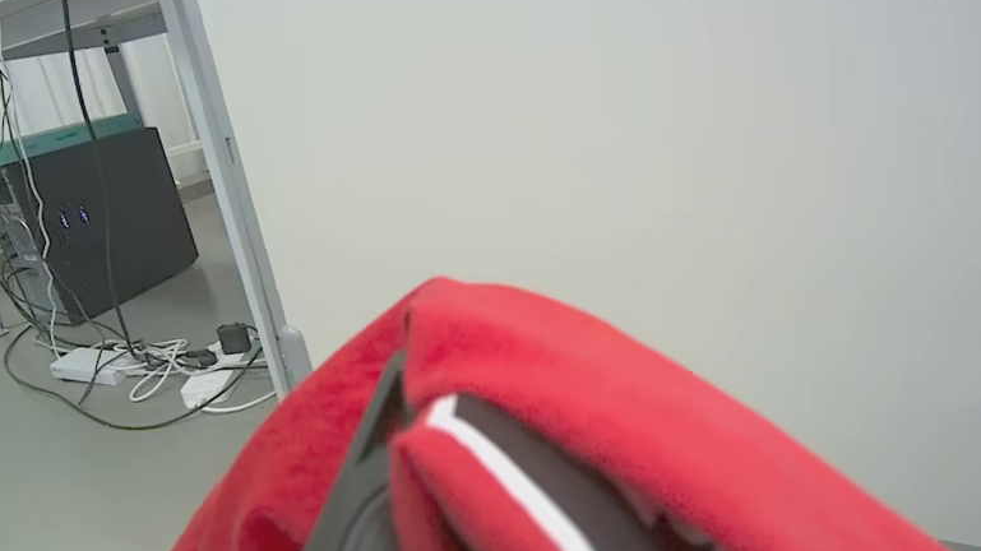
The true width of the black computer box is 0.6 m.
From the lens, the black computer box is about 2.1 m away.
